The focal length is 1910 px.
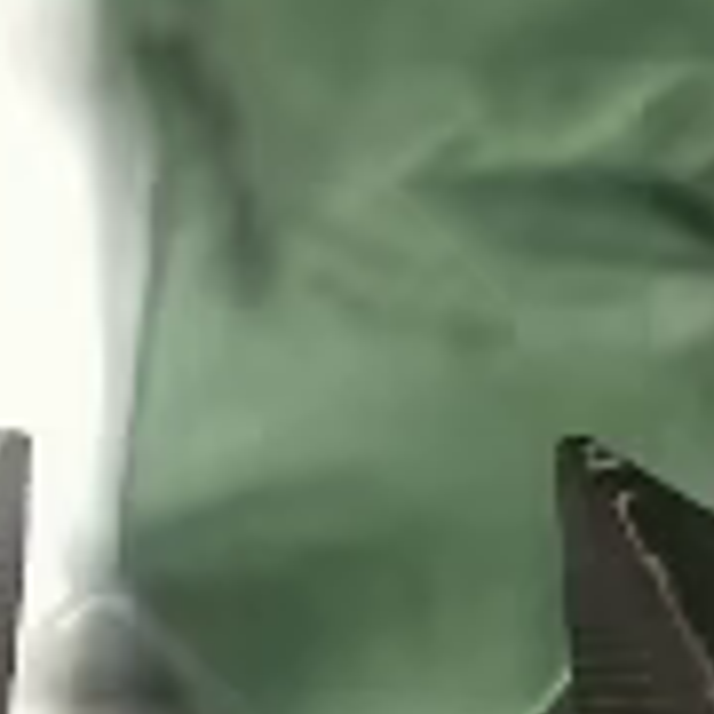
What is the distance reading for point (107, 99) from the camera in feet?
0.668

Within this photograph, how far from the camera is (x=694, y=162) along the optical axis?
0.282 m

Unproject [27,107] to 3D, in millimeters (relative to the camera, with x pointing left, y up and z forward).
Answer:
(34, 26, 197)

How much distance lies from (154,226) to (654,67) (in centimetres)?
7.8

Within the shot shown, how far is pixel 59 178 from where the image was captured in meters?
0.207

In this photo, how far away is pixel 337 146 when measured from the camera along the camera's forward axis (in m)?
0.231

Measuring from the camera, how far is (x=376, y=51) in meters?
0.224

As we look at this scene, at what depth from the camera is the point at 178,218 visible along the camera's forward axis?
0.733 ft

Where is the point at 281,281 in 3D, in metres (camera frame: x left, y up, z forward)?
(0.010, 0.010, 0.244)

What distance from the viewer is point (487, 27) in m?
0.232

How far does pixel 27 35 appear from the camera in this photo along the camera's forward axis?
0.626ft

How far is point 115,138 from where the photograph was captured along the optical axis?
0.682 feet

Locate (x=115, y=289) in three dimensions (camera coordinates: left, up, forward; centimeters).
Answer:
(2.9, 0.8, 22.6)
